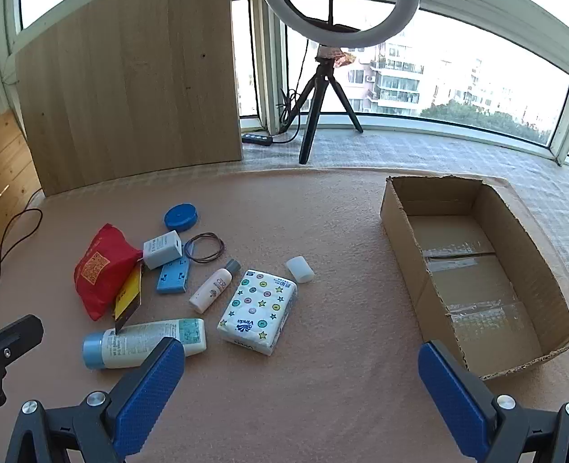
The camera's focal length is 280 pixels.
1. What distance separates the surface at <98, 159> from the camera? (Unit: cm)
Roughly 48.9 centimeters
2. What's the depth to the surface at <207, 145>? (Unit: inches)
Roughly 19.2 inches
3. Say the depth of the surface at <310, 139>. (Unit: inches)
Roughly 18.5 inches
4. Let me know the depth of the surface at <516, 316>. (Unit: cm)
Roughly 23.2 centimeters
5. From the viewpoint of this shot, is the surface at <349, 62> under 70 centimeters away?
Yes
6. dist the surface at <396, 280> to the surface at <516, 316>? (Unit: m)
Roughly 0.162 meters
